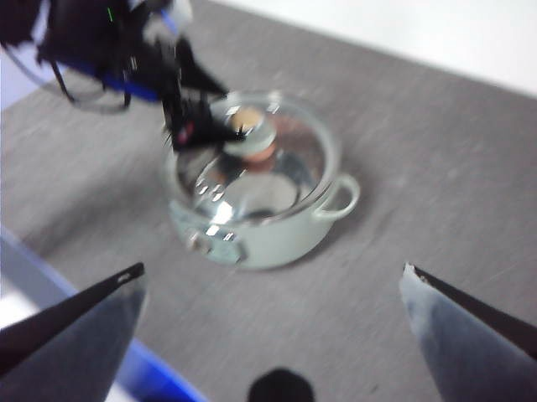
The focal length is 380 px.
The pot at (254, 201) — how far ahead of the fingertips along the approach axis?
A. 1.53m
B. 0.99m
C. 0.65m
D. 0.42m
D.

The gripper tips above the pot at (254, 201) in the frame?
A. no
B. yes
A.

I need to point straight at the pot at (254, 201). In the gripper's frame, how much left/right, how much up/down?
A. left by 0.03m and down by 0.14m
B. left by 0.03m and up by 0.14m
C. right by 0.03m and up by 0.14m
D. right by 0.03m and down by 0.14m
A.

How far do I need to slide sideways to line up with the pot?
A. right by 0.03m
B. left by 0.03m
B.

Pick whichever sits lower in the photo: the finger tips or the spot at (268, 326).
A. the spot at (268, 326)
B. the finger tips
A.

